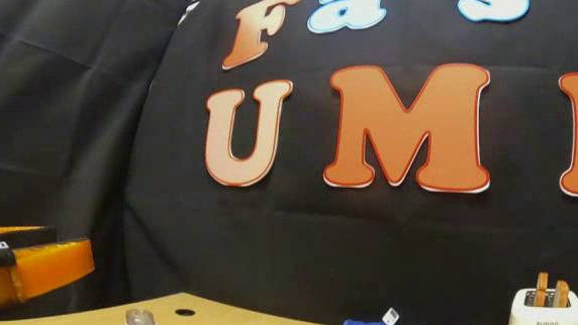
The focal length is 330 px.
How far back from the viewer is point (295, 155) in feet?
2.58

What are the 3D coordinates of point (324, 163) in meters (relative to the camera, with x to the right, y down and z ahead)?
(0.083, 0.001, 0.746)

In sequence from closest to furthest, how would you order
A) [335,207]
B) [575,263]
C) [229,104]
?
1. [575,263]
2. [335,207]
3. [229,104]

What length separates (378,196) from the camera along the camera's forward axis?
26.19 inches

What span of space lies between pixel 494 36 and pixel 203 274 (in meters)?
1.04

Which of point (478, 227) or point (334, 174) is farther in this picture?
point (334, 174)

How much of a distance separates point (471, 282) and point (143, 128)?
1172mm

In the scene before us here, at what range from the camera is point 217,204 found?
0.87 meters

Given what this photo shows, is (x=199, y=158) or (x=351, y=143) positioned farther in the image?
(x=199, y=158)

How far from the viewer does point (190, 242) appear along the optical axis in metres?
0.90

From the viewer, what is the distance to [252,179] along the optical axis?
0.82 metres

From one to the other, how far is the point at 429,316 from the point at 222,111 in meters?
0.82

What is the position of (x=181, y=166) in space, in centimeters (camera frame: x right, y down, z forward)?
(-34.1, 0.6, 97.7)

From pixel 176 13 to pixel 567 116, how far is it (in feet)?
5.13

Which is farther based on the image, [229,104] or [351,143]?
[229,104]

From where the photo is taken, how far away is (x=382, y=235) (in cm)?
64.7

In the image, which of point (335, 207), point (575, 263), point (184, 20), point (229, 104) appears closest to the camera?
point (575, 263)

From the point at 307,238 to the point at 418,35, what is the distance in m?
0.62

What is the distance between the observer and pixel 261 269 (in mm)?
781

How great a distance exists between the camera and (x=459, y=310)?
0.53 meters

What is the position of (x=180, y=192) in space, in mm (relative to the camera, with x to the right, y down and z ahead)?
(-338, 94, 953)

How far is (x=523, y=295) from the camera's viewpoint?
1.327 ft

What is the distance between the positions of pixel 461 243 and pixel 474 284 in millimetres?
103
